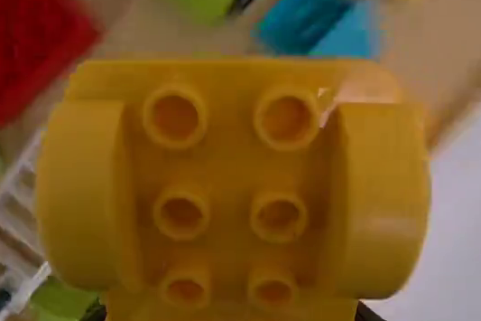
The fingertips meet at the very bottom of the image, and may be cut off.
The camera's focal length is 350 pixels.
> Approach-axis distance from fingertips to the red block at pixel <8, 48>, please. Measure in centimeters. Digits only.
8.0
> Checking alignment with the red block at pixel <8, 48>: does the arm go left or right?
left
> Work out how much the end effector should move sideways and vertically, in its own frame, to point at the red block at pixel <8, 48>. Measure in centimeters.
left by 8.8; up by 6.3
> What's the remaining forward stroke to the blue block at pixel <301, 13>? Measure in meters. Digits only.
0.082
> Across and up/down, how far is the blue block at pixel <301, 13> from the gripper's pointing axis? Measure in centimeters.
right by 2.8; up by 7.5
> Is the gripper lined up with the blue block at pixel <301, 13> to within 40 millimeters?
no
